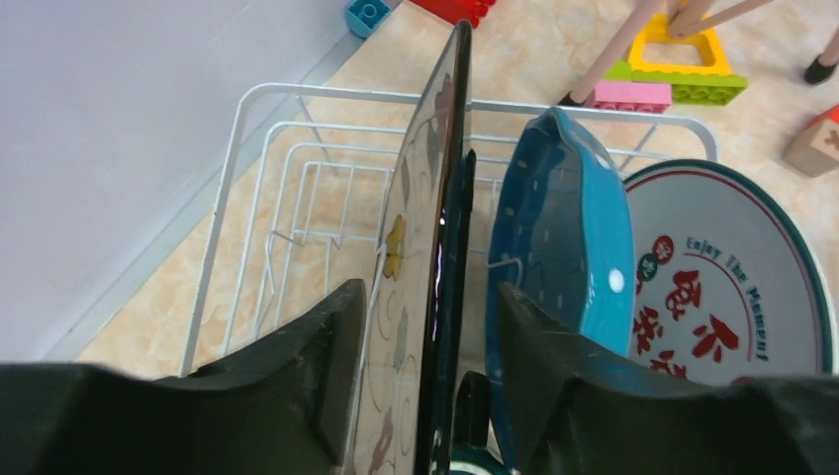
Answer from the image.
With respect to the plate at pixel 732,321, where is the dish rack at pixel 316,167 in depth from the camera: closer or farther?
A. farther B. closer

A

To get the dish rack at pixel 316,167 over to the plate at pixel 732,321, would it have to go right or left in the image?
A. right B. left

A

